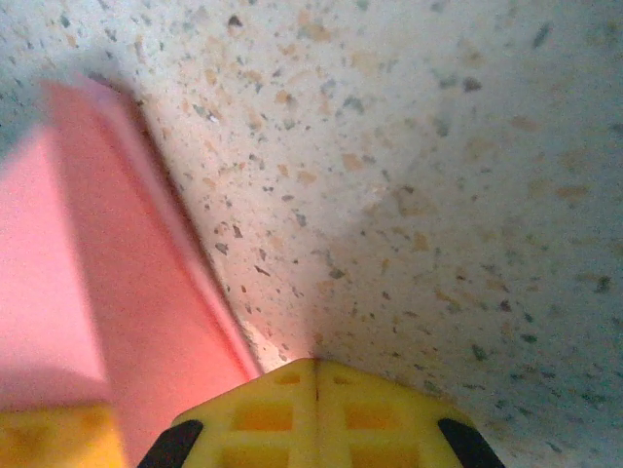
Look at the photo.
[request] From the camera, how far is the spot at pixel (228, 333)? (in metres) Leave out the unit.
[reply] 0.106
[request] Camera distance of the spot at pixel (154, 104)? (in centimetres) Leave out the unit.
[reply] 7.3
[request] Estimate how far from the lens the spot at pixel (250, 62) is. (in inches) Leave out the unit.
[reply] 2.1
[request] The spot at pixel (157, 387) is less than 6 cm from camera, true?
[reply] no
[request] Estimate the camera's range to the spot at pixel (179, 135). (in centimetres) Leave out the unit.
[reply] 7.3
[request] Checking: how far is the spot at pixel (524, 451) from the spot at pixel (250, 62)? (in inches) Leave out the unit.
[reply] 3.1
